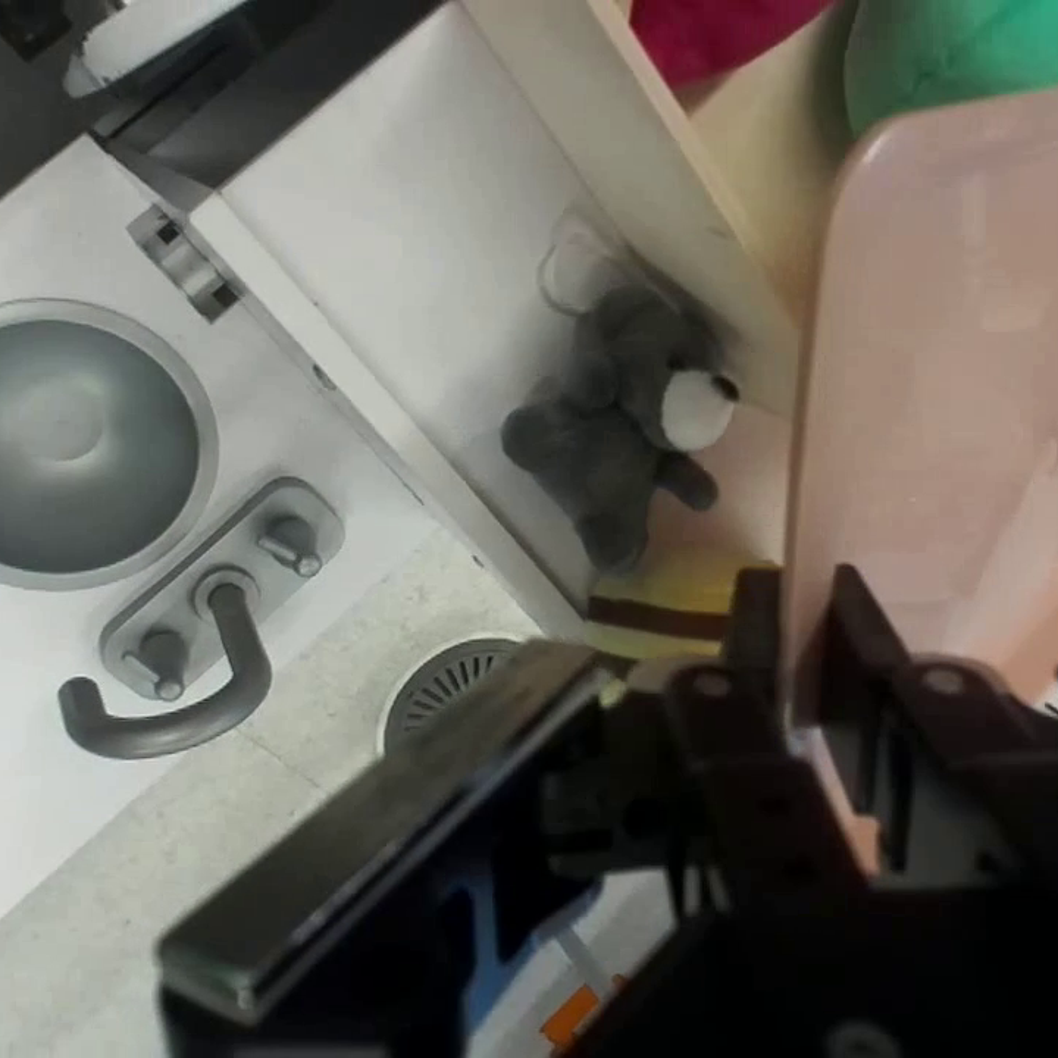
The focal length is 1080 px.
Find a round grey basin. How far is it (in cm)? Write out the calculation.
Location: (52, 428)
Edges: (50, 301), (50, 588)
Apparent size = 588 − 301 = 287 px
Actual size ≈ 15.8 cm
Distance from the camera = focal length × actual size ÷ apparent size = 1080 × 15.8 ÷ 287 = 59.5 cm
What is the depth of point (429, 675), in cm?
121.5
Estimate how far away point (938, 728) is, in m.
0.121
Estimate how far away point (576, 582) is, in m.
0.298
